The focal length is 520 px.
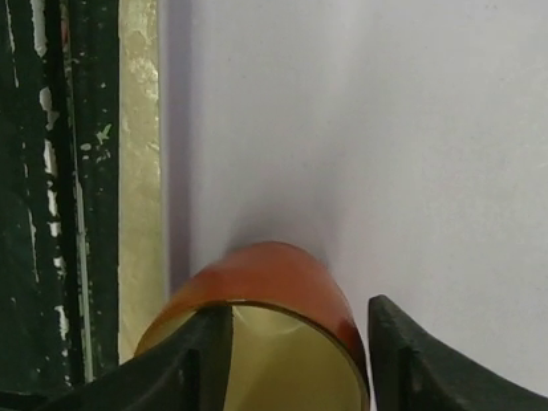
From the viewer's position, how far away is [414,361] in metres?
0.092

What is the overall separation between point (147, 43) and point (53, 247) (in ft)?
0.276

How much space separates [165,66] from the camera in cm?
15.7

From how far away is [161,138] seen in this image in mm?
165

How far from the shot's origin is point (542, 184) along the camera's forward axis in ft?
0.519

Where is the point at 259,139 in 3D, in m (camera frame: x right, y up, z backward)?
(-0.004, 0.020, -0.166)

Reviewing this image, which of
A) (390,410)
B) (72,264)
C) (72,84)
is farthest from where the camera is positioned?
(72,264)

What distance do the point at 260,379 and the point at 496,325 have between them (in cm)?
8.7

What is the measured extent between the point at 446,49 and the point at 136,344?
0.523ft

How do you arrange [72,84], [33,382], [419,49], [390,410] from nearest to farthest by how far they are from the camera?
[390,410] < [419,49] < [72,84] < [33,382]

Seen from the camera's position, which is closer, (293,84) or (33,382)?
(293,84)

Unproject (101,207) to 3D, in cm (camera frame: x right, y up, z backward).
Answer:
(-6.1, -0.1, -18.9)

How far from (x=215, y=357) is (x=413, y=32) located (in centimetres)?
10.2

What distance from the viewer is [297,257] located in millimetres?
163

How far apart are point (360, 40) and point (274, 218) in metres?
0.062

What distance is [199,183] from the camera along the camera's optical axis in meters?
0.175

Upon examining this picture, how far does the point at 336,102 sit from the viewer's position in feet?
0.518

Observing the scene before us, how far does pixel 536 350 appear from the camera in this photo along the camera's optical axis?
18.3 centimetres

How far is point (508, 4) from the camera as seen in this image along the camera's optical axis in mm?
140

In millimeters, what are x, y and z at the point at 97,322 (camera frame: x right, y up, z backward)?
(-71, -48, -211)

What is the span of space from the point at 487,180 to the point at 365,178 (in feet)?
0.125

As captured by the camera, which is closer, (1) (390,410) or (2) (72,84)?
(1) (390,410)
